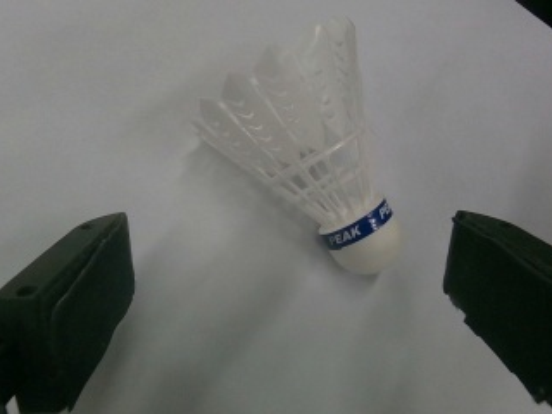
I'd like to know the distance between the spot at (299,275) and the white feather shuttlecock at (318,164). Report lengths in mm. 43 mm
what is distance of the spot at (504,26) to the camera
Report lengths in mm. 262 mm
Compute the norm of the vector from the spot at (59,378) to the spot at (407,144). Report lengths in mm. 169 mm
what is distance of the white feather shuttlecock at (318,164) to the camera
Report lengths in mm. 117 mm
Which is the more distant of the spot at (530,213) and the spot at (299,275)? the spot at (530,213)
